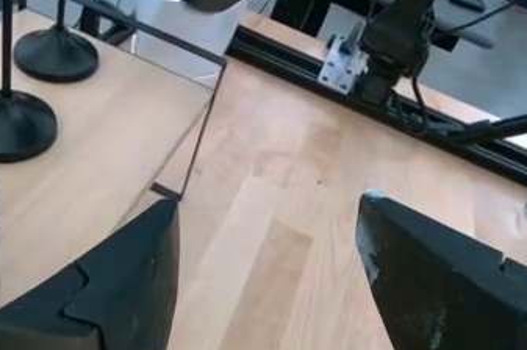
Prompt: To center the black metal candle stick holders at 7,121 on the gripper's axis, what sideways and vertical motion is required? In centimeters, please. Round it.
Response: left: 15 cm, then down: 5 cm

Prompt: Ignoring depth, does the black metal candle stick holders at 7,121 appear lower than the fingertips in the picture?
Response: no

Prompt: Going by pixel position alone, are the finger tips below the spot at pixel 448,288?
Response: no

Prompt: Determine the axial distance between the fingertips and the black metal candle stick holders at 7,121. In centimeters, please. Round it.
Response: 22 cm

